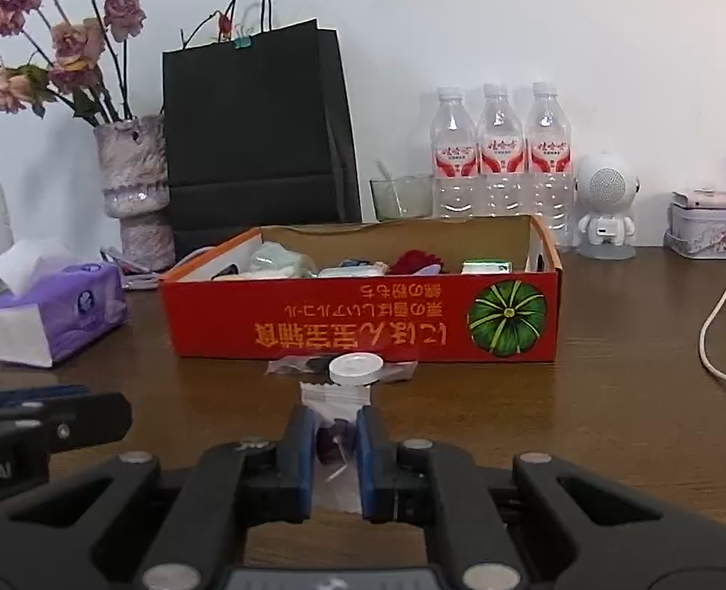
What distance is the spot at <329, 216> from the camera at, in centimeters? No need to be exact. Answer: 69
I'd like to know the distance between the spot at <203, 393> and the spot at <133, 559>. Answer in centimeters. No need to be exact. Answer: 34
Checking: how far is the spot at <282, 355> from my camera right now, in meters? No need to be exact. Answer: 0.44
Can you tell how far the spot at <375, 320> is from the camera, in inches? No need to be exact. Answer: 16
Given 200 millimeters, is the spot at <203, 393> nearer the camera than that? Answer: no
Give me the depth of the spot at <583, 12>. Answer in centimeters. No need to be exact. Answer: 63
